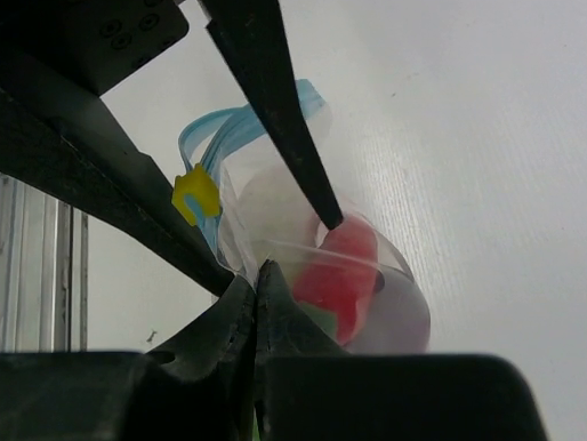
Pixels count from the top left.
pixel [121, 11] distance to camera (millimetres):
115
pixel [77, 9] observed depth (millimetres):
105
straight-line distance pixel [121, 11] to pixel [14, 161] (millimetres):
51
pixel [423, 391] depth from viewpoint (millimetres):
33
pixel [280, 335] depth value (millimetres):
87
